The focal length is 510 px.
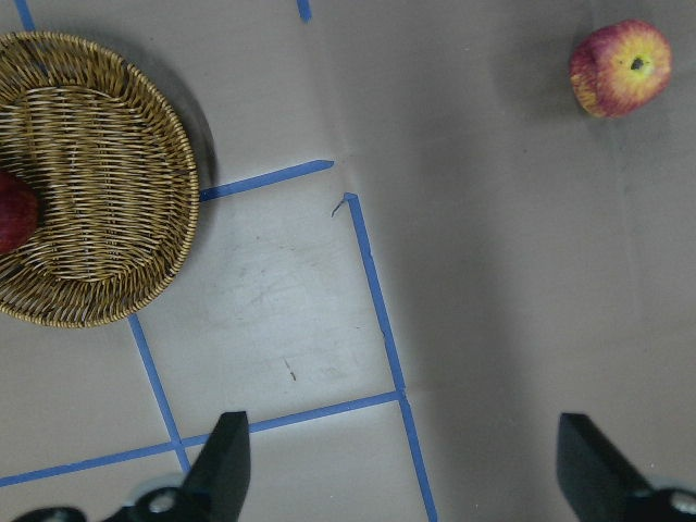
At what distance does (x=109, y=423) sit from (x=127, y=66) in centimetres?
35.0

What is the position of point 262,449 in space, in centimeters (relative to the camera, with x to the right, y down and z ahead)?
(-9.8, 19.5, 52.2)

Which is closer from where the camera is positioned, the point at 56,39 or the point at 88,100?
the point at 56,39

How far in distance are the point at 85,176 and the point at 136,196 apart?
0.160 ft

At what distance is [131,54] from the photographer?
0.44 m

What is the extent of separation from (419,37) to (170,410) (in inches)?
16.85

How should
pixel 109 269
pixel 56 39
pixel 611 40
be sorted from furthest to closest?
pixel 109 269
pixel 56 39
pixel 611 40

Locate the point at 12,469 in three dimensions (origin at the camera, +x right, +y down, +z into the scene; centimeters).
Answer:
(-36.6, 22.2, 53.5)

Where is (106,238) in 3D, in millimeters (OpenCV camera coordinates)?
(-234, -20, 471)

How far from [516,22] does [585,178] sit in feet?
0.49

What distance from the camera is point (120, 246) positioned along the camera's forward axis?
1.551ft

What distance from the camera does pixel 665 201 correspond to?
460mm

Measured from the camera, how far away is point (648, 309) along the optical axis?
482 millimetres

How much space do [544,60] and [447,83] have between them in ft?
0.28

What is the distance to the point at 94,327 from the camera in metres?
0.50

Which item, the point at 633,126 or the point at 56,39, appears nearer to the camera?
the point at 56,39

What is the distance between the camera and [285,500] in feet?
1.76

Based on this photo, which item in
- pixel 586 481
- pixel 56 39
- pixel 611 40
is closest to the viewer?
pixel 586 481

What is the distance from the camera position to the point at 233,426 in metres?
0.13

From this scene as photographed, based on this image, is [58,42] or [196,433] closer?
[58,42]

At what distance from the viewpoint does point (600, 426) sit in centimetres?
50.9

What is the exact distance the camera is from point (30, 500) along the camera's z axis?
0.54m

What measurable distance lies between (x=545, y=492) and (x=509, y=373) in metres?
0.14
